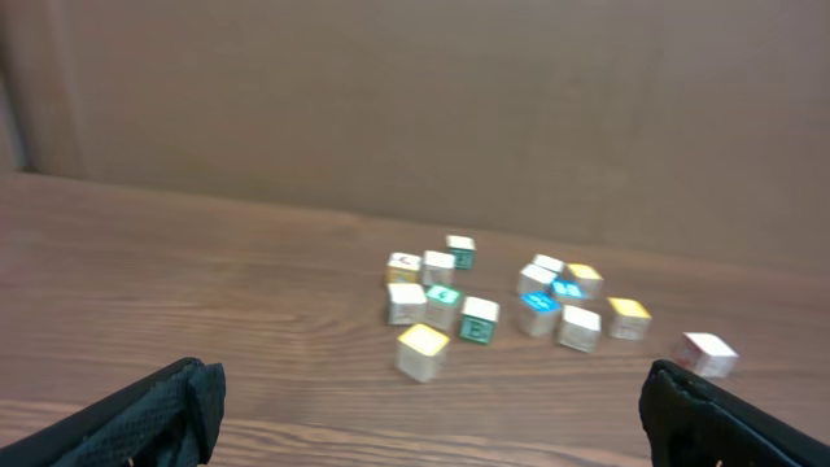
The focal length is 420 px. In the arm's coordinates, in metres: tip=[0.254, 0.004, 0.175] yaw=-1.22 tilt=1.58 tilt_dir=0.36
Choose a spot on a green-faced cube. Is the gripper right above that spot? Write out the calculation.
Green-faced cube: pixel (480, 313)
Spot straight below the gripper: below the image
Offset right in the image ≈ 0.084 m
Offset up in the image ≈ 0.256 m
Image right, in the arm's axes = (cos(yaw), sin(yaw)) = (cos(-1.22), sin(-1.22)) = (0.344, -0.939)
Image up, in the arm's axes = (-sin(yaw), cos(yaw)) = (0.939, 0.344)
Move = offset right × image right + offset up × image up = 0.084 × (0.344, -0.939) + 0.256 × (0.939, 0.344) = (0.269, 0.009) m
Target = tip + move = (0.254, 0.004) + (0.269, 0.009) = (0.523, 0.013) m
Length of the move = √(0.269² + 0.009²) = 0.269 m
Lined up (within 0.02 m)? 0.269 ≥ 0.02, so no
